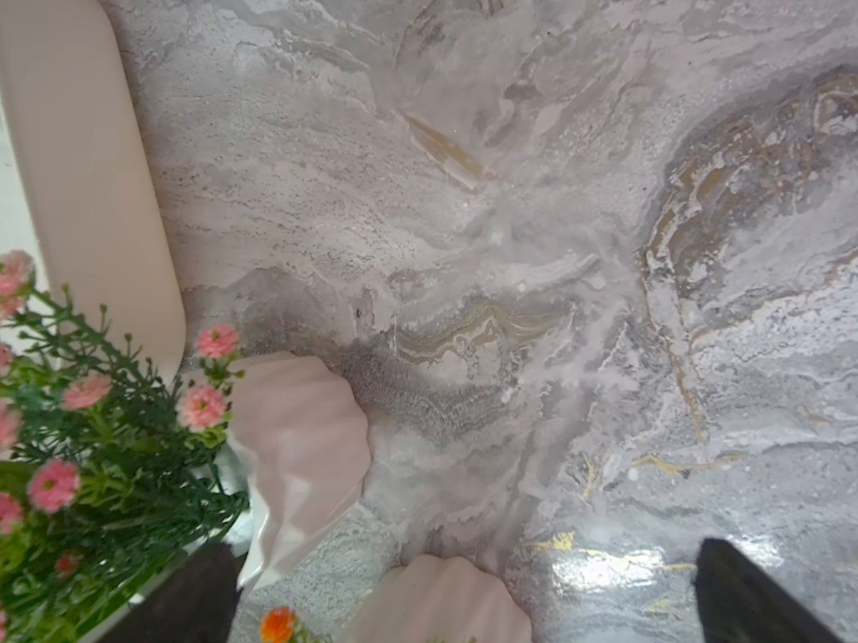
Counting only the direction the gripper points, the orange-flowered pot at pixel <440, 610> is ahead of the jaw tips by 0.058m.
